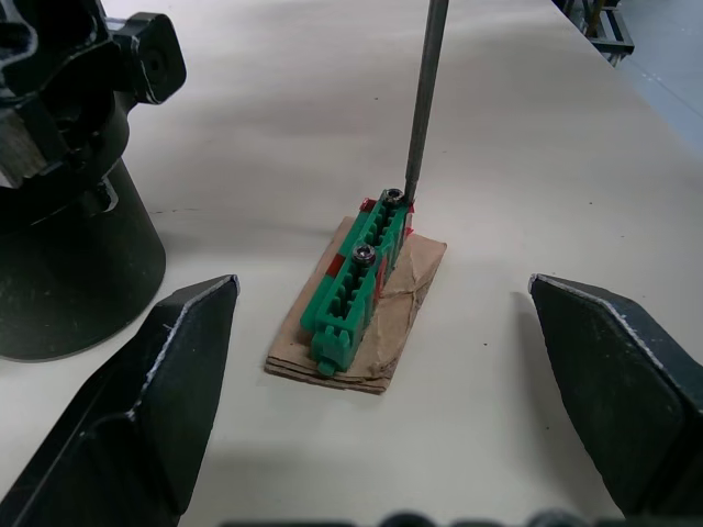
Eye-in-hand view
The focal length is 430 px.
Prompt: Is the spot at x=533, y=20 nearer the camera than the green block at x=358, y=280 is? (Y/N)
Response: N

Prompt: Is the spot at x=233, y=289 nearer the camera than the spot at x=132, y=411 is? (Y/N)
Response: N

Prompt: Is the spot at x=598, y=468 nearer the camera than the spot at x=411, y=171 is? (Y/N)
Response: Y

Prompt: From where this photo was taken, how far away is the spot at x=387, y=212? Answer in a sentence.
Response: The camera is 4 in from the spot at x=387, y=212.

